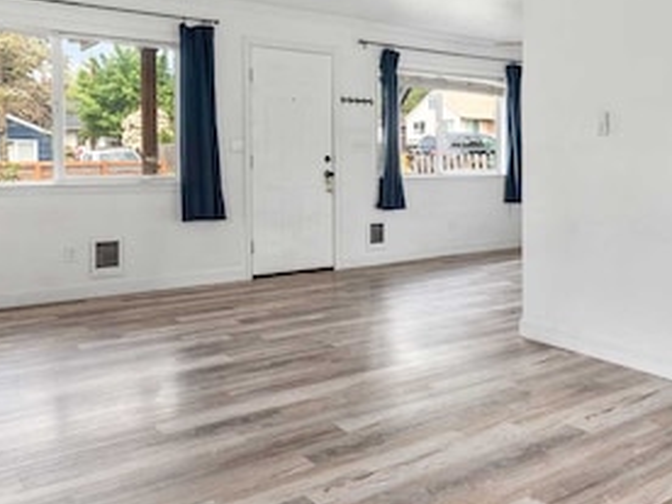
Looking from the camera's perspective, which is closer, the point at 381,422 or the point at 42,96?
the point at 381,422

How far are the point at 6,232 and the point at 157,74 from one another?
1.67 meters

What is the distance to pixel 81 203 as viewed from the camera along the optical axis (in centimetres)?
595

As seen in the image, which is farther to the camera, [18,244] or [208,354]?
[18,244]

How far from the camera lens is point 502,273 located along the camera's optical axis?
257 inches

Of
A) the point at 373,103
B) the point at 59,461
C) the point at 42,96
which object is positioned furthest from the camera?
the point at 373,103

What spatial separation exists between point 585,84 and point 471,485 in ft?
7.54

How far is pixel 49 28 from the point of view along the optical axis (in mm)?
5638

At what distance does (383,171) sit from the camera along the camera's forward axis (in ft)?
23.7

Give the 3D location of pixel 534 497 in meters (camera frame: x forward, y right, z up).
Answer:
(2.36, 0.68, -0.81)

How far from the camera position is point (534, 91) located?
400 centimetres

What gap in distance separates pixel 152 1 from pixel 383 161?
2639 mm

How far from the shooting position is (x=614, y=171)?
11.6ft

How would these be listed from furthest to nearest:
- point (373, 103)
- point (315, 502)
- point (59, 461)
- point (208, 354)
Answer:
point (373, 103) > point (208, 354) > point (59, 461) > point (315, 502)

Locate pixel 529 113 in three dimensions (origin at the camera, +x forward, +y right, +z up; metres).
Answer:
(4.04, 1.18, 0.84)

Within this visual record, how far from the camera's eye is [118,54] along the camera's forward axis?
236 inches

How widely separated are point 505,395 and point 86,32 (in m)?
4.40

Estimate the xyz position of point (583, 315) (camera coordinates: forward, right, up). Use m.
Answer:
(3.86, 1.42, -0.36)

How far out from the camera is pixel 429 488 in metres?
2.49

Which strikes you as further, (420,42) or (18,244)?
(420,42)

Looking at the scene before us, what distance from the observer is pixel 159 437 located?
3.10 m

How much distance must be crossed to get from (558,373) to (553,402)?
43 cm

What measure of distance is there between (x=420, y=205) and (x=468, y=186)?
72 centimetres
